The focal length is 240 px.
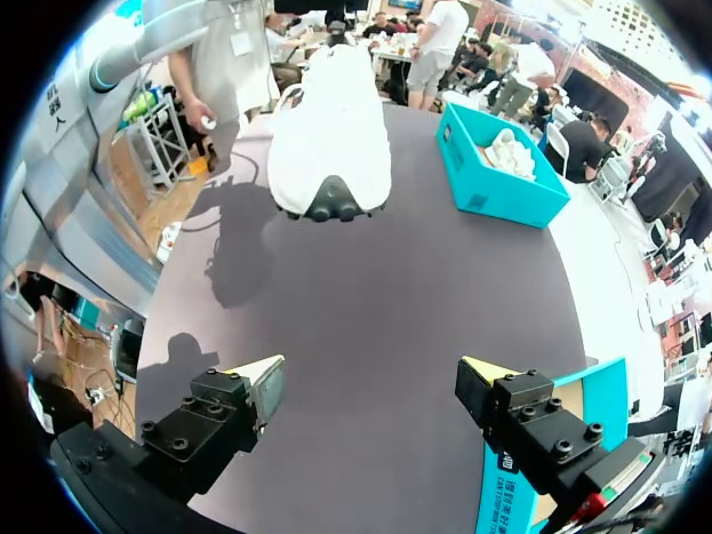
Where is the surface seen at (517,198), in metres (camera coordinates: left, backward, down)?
(-0.374, -0.457, -0.165)

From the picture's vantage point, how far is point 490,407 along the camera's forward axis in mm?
69

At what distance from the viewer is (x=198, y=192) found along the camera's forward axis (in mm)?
1535

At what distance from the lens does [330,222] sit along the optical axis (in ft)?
1.564

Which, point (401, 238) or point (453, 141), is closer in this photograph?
point (401, 238)

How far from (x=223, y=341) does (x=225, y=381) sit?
1.100 ft

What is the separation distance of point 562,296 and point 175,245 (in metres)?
0.923

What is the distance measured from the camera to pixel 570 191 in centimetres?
99.9

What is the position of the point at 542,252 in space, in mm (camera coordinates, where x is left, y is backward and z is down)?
(-485, -491, -43)

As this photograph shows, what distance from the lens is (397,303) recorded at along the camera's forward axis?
401 millimetres

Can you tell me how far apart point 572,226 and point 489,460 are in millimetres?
783

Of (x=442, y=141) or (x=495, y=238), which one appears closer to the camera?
(x=495, y=238)

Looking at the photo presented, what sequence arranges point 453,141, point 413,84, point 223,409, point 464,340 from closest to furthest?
point 223,409
point 464,340
point 453,141
point 413,84

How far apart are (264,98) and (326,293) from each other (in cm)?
88.3

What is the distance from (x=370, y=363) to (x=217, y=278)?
31.3 centimetres

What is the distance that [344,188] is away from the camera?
14.1 cm

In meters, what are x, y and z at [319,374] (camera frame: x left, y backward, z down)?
(0.057, -0.335, 0.161)

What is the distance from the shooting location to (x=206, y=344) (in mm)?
337

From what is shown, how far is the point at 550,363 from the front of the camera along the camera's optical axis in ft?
1.142

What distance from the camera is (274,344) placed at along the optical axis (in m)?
0.352

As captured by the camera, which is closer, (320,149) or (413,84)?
(320,149)

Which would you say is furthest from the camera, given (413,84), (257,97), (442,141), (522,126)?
(522,126)
